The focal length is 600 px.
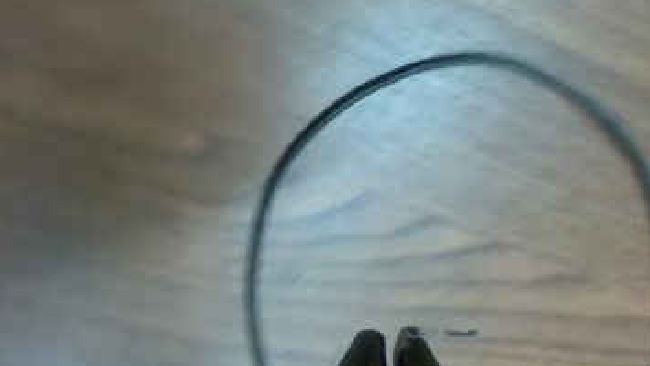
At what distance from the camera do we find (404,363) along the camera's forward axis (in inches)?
3.15

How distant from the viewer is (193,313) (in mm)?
251

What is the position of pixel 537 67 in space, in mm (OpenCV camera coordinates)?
(92, -50, 248)

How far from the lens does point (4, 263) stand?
0.775 ft

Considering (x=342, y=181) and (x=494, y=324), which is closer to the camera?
(x=342, y=181)

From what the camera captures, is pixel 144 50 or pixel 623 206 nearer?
pixel 144 50

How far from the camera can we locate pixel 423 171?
0.249 meters

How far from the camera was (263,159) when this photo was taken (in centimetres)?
23.9

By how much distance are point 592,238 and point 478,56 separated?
0.107 metres

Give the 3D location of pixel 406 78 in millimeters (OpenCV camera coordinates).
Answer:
(33, -43, 239)

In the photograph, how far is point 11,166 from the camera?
0.746 ft

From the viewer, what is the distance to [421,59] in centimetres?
23.9

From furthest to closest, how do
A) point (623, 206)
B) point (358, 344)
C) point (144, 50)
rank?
point (623, 206) > point (144, 50) > point (358, 344)

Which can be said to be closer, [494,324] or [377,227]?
[377,227]

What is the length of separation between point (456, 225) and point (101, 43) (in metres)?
0.157

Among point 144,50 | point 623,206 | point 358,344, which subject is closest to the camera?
point 358,344

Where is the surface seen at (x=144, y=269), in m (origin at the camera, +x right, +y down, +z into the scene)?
(-0.069, 0.033, 0.244)

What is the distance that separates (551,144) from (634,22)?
0.217 ft

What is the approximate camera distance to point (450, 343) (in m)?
0.273

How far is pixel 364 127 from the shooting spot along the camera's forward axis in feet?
0.791

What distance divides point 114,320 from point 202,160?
7.2 centimetres

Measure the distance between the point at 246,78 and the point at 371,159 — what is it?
0.059m

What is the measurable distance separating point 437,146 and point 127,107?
0.400ft
